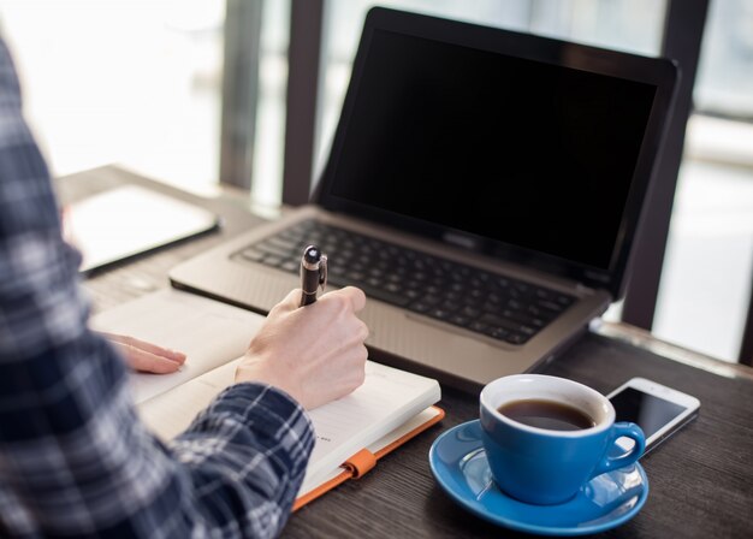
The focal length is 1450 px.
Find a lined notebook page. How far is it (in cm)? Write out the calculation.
Pixel: (328, 420)
Edge pixels: (141, 413), (439, 398)
Apparent size = √((439 − 141)² + (413 − 398)²) = 298 px
True size ≈ 20.8 cm
Depth = focal length × true size ÷ apparent size = 1450 × 20.8 ÷ 298 = 101.2 cm
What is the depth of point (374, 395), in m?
1.037
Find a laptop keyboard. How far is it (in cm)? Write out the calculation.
Pixel: (417, 282)
Edge pixels: (239, 250), (557, 315)
Apparent size = √((557 − 239)² + (315 − 250)²) = 325 px
True size ≈ 27.4 cm
Depth = focal length × true size ÷ apparent size = 1450 × 27.4 ÷ 325 = 122.2 cm
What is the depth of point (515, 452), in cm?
92.2
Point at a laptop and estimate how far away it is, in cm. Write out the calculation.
Pixel: (469, 195)
Edge pixels: (209, 296), (675, 80)
Apparent size = √((675 − 209)² + (296 − 80)²) = 514 px
True size ≈ 43.8 cm
Depth = focal length × true size ÷ apparent size = 1450 × 43.8 ÷ 514 = 123.6 cm
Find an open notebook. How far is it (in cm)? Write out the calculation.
Pixel: (214, 372)
Edge pixels: (92, 321), (409, 437)
Apparent size = √((409 − 92)² + (437 − 321)²) = 338 px
True size ≈ 24.2 cm
Depth = focal length × true size ÷ apparent size = 1450 × 24.2 ÷ 338 = 103.8 cm
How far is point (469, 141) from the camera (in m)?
1.260
